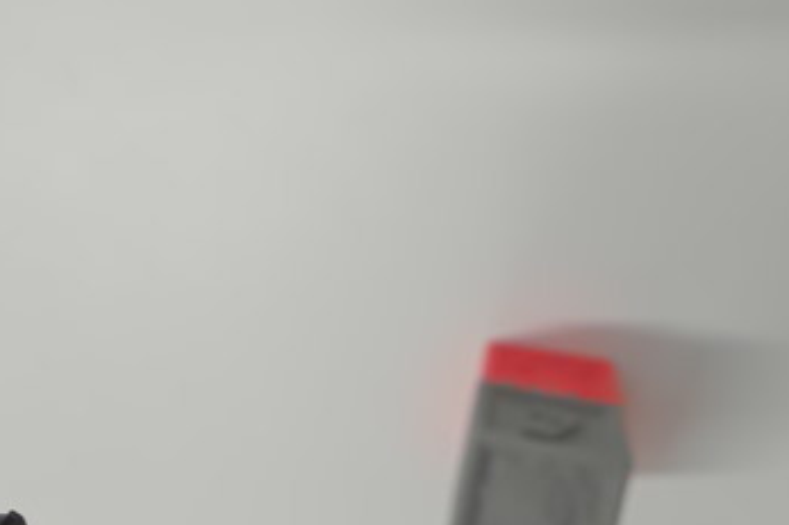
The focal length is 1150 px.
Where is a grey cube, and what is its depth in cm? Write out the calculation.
Pixel: (540, 498)
Opposite edges: (465, 454), (625, 488)
Size in the image = √((625 − 465)² + (488 − 454)²) = 164 px
True size ≈ 5.4 cm
Depth = focal length × true size ÷ size in the image = 1150 × 5.4 ÷ 164 = 37.9 cm
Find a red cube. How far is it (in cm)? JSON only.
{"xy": [553, 369], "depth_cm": 46.4}
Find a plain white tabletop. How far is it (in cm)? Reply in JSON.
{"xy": [221, 39], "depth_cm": 45.9}
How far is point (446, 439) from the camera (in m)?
0.49
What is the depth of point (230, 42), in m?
0.46
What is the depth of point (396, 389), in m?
0.49
